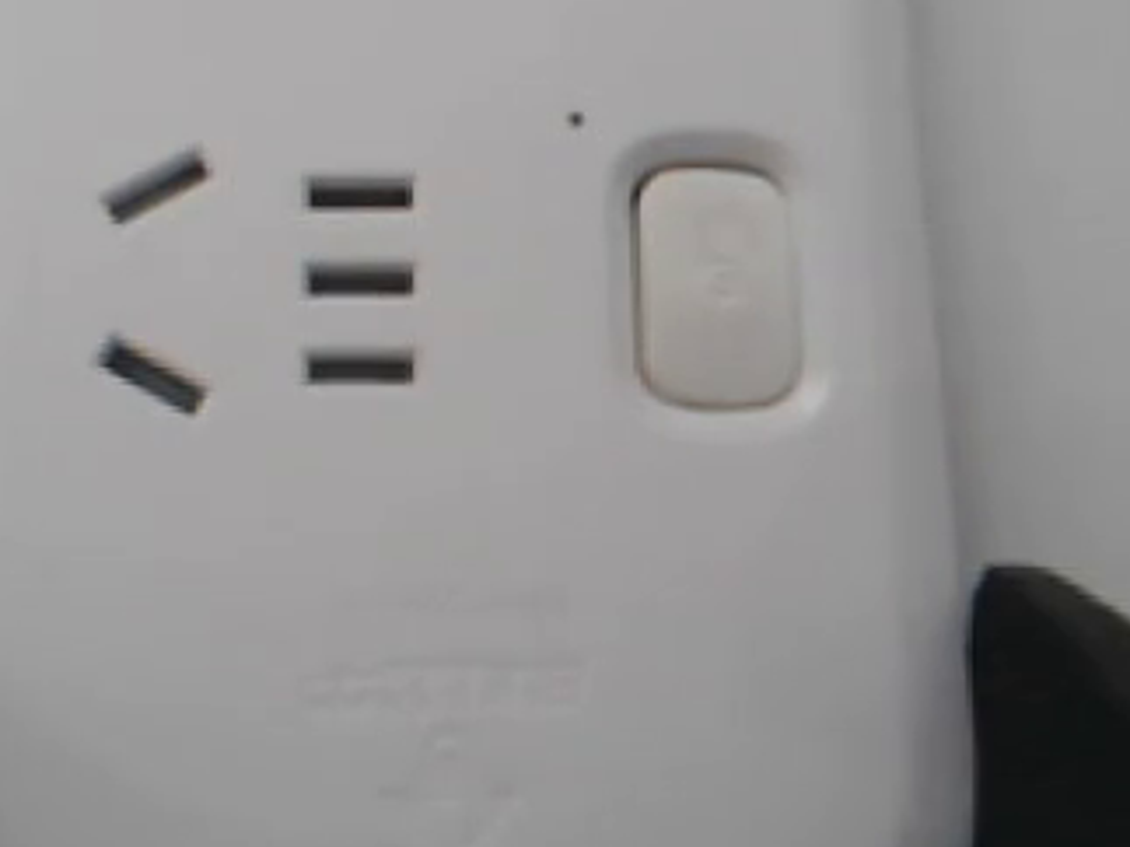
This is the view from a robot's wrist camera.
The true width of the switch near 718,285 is 1 cm.
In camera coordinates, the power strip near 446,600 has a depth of 11 cm.
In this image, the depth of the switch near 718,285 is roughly 11 cm.
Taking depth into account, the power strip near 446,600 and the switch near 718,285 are 3 cm apart.
